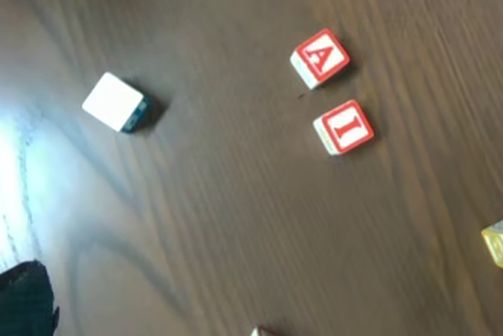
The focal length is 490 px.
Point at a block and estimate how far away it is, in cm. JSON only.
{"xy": [319, 61], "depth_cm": 35.3}
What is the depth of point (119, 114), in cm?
33.3
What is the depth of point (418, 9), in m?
0.40
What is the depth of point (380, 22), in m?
0.40
